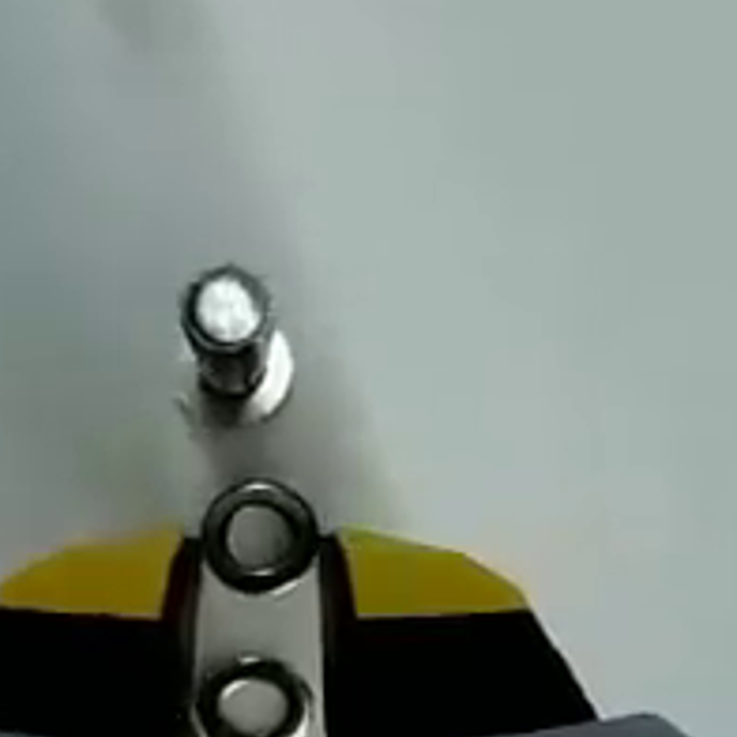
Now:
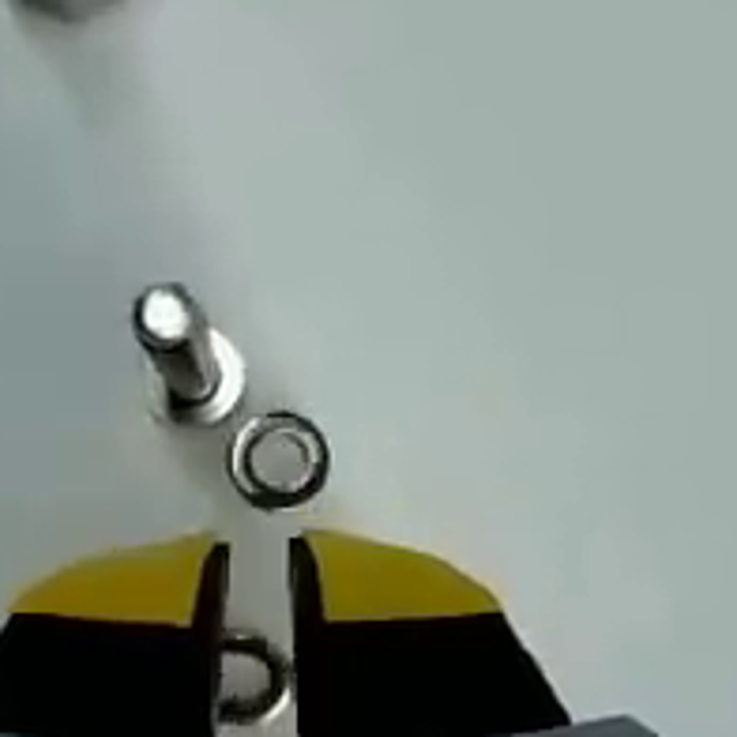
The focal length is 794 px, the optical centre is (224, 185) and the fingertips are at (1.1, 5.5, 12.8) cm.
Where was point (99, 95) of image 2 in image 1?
[148, 23]
